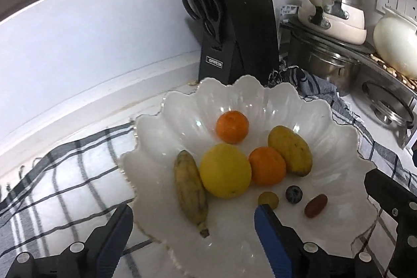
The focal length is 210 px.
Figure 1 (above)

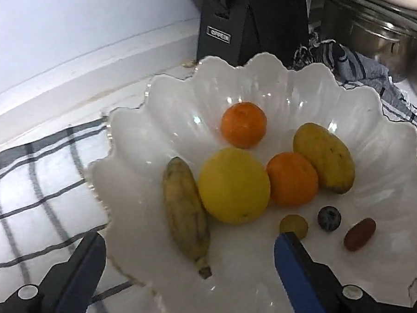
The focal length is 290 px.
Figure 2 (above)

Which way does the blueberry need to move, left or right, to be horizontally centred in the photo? left
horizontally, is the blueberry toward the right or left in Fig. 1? right
